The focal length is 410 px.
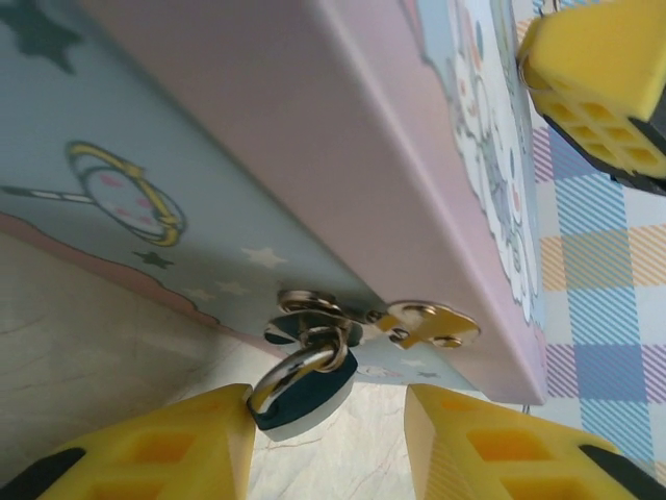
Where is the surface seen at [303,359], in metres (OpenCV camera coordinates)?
(-0.004, 0.020, 0.076)

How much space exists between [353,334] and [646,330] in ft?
2.301

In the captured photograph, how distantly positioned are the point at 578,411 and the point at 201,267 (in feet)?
2.493

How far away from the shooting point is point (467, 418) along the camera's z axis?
2.83 inches

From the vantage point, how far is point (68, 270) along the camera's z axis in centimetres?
7.9

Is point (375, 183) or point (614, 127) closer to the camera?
point (375, 183)

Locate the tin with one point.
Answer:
[208,125]

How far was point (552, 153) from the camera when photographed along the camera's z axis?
2.112 feet

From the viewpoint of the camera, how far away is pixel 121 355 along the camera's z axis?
0.086m

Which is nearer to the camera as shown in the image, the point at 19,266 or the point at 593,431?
the point at 19,266

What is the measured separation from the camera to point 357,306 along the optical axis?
72 millimetres

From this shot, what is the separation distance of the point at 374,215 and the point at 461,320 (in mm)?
29

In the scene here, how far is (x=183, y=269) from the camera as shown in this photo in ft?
0.229

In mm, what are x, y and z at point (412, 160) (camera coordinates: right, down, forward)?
(8, -8, 37)

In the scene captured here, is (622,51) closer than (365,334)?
No

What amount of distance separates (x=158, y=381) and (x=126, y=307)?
0.75 inches

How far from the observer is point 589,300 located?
630 millimetres

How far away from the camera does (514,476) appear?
0.057m

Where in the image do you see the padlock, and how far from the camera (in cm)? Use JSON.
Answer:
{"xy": [309, 396], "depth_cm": 8.5}
